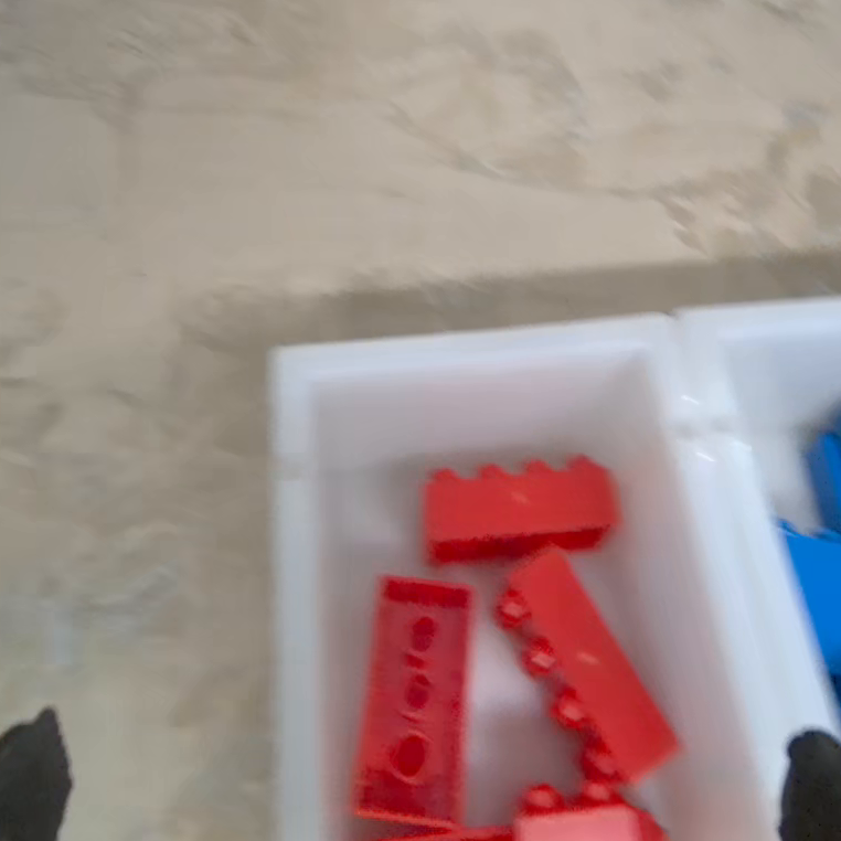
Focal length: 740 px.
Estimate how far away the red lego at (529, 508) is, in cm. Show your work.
True size ≈ 6.4 cm
Edges: (424, 519), (616, 500)
Size in pixels = √((616 − 424)² + (519 − 500)²) = 193 px
Distance from the camera = focal length × true size ÷ size in pixels = 740 × 6.4 ÷ 193 = 24.5 cm
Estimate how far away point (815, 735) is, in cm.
8.9
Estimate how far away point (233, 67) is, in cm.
38.5
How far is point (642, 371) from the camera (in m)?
0.222
